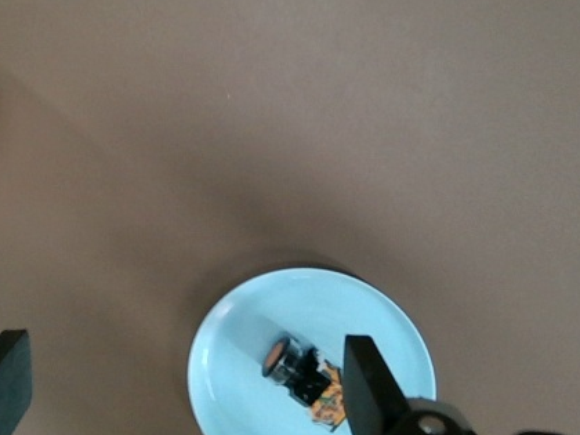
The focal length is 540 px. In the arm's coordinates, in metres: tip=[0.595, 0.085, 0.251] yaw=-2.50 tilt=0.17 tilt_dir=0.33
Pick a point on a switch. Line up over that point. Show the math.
Switch: pixel (303, 368)
Going straight down, the gripper lands at: (263, 208)
Error right in the picture: about 0.030 m
Error up in the picture: about -0.115 m
Picture right, in the arm's axes = (cos(yaw), sin(yaw)) = (cos(-2.50), sin(-2.50)) = (-0.801, -0.598)
Picture up, in the arm's axes = (-sin(yaw), cos(yaw)) = (0.598, -0.801)
Move = error right * picture right + error up * picture up = 0.030 * (-0.801, -0.598) + (-0.115) * (0.598, -0.801) = (-0.093, 0.074) m
New position = tip + move = (0.595, 0.085) + (-0.093, 0.074) = (0.502, 0.159) m
Length of the move = sqrt((-0.093)^2 + 0.074^2) = 0.119 m
Already lined up (within 0.02 m)? 0.119 >= 0.02, so no
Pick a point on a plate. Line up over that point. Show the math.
Plate: pixel (238, 401)
Going straight down, the gripper lands at: (263, 208)
Error right in the picture: about -0.022 m
Error up in the picture: about -0.156 m
Picture right, in the arm's axes = (cos(yaw), sin(yaw)) = (cos(-2.50), sin(-2.50)) = (-0.801, -0.598)
Picture up, in the arm's axes = (-sin(yaw), cos(yaw)) = (0.598, -0.801)
Move = error right * picture right + error up * picture up = -0.022 * (-0.801, -0.598) + (-0.156) * (0.598, -0.801) = (-0.076, 0.138) m
New position = tip + move = (0.595, 0.085) + (-0.076, 0.138) = (0.519, 0.223) m
Length of the move = sqrt((-0.076)^2 + 0.138^2) = 0.158 m
Already lined up (within 0.02 m)? 0.158 >= 0.02, so no
